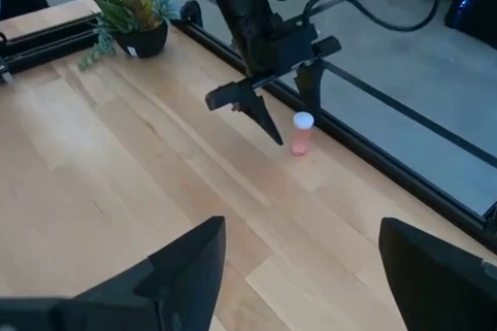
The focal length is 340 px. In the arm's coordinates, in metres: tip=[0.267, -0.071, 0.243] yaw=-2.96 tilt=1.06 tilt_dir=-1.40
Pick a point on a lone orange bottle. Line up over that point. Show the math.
Lone orange bottle: at (301, 132)
Going straight down, the gripper lands: below the picture
Offset right in the picture: about 0.030 m
Offset up in the picture: about 0.282 m
Picture right, in the arm's axes = (cos(yaw), sin(yaw)) = (cos(-2.96), sin(-2.96)) = (-0.984, -0.181)
Picture up, in the arm's axes = (-sin(yaw), cos(yaw)) = (0.181, -0.984)
Move = offset right * picture right + offset up * picture up = 0.030 * (-0.984, -0.181) + 0.282 * (0.181, -0.984) = (0.022, -0.283) m
Goal = tip + move = (0.267, -0.071) + (0.022, -0.283) = (0.289, -0.354) m
Length of the move = sqrt(0.022^2 + (-0.283)^2) = 0.284 m
Lined up before moving (within 0.02 m)? 0.284 >= 0.02, so no
